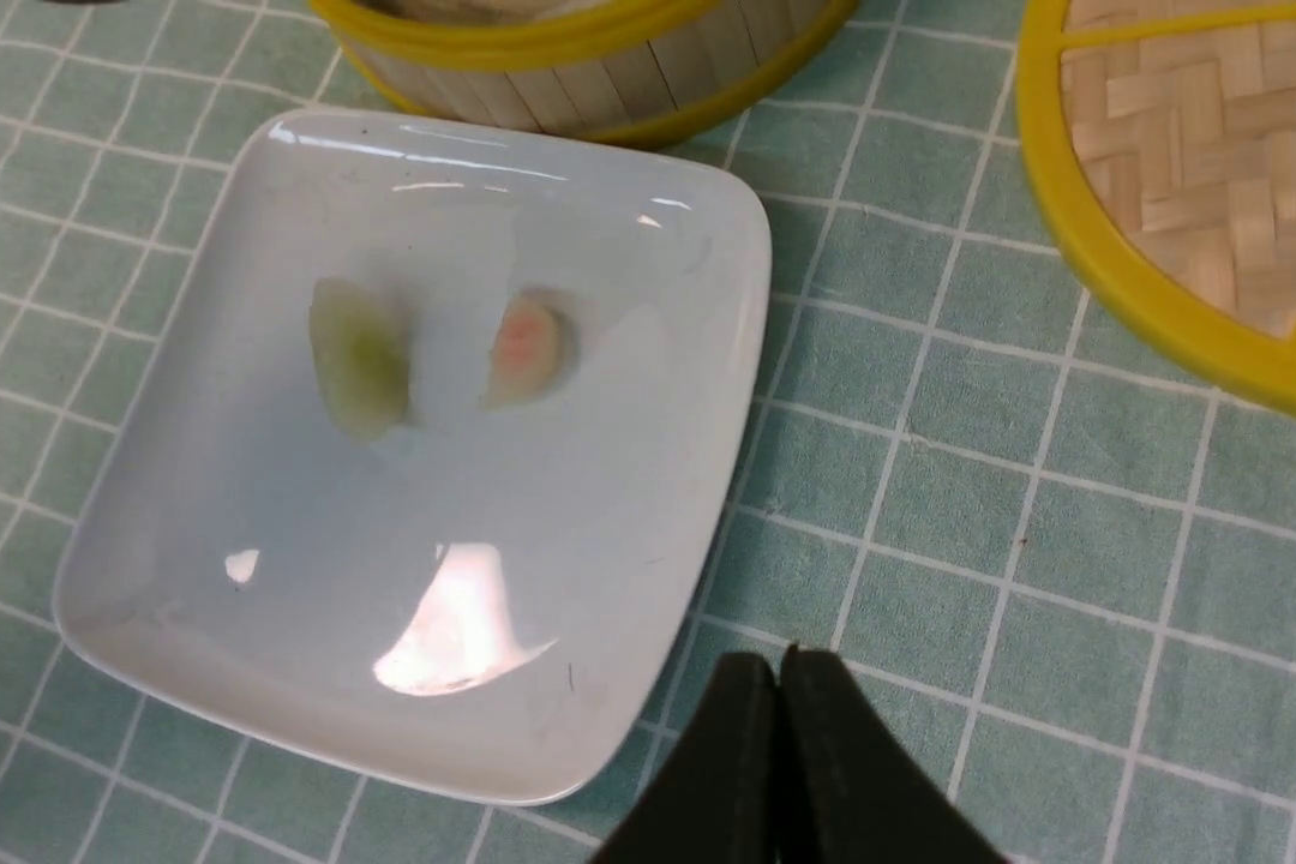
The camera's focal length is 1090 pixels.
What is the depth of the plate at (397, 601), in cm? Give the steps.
Real size ≈ 23.8 cm
Edge pixels: (315, 756), (530, 136)
Apparent size = √((530 - 315)² + (756 - 136)²) = 656 px
Distance = focal length · real size / apparent size = 1090 · 23.8 / 656 = 39.5 cm
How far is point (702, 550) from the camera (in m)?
0.358
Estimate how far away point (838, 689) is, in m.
0.104
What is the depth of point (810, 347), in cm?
38.5
